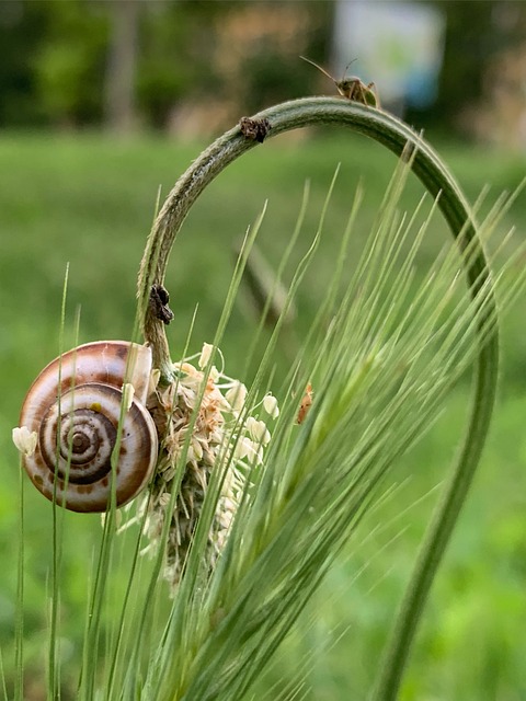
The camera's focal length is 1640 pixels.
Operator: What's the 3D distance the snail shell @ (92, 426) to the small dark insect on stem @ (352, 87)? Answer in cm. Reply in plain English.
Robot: From the snail shell @ (92, 426) to the small dark insect on stem @ (352, 87) it is 4.7cm.
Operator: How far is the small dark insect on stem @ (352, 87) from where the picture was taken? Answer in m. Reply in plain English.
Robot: The small dark insect on stem @ (352, 87) appears at a camera distance of 0.173m.
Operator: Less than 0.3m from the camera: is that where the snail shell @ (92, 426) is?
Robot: Yes
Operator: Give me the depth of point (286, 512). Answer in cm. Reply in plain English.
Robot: In camera coordinates, point (286, 512) has a depth of 14.8cm.
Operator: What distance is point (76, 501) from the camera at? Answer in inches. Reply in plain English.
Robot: The estimated depth of point (76, 501) from the camera is 6.2in.
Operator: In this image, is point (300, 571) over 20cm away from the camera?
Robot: No
